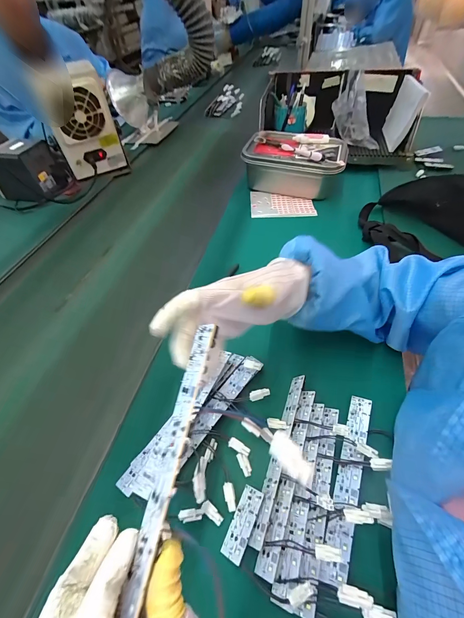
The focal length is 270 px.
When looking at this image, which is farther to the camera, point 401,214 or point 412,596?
point 401,214

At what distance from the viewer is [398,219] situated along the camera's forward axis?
608mm

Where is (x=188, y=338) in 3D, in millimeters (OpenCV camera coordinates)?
(-42, 29, 264)

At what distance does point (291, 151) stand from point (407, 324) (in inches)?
20.14

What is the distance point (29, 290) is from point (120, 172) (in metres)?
0.519

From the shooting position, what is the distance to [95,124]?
0.721 m

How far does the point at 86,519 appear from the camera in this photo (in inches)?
10.46

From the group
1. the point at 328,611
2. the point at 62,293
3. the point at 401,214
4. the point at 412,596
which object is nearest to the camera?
the point at 412,596

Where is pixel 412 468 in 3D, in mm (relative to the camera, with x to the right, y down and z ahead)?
(154, 137, 234)

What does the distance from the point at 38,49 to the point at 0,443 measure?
1.341 m

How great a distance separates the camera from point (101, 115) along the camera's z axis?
711 millimetres

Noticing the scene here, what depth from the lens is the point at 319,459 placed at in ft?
1.044

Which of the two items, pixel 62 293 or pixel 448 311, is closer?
pixel 448 311

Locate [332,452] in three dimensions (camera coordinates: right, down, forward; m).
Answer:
(0.118, 0.168, 0.321)

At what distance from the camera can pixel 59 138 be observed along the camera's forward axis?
0.713 meters

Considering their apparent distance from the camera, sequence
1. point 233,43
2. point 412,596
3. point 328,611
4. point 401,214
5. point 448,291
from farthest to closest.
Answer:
point 233,43 → point 401,214 → point 448,291 → point 328,611 → point 412,596

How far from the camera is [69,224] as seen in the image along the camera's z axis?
0.662 meters

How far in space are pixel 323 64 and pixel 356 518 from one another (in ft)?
5.262

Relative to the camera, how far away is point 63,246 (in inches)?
24.03

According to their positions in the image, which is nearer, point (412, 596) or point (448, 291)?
point (412, 596)

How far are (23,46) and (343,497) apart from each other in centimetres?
164.3

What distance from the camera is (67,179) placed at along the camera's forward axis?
2.701 feet

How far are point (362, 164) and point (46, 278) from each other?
829mm
